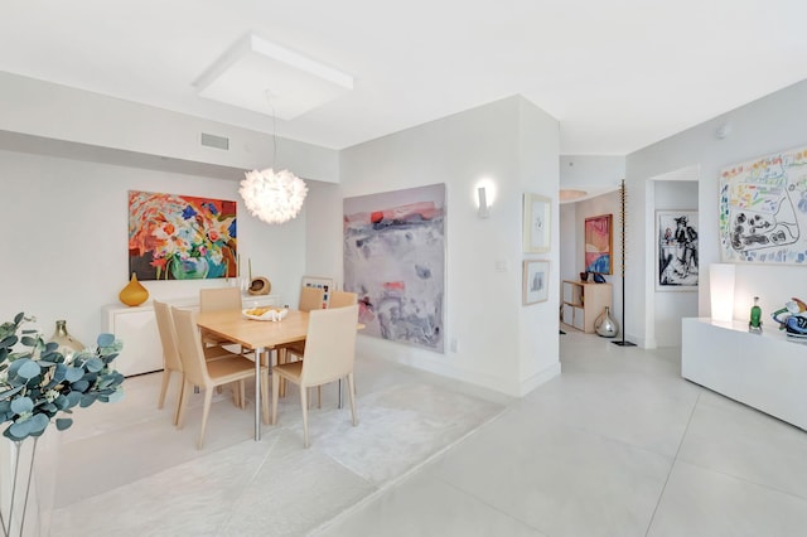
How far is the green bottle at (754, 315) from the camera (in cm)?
324.8
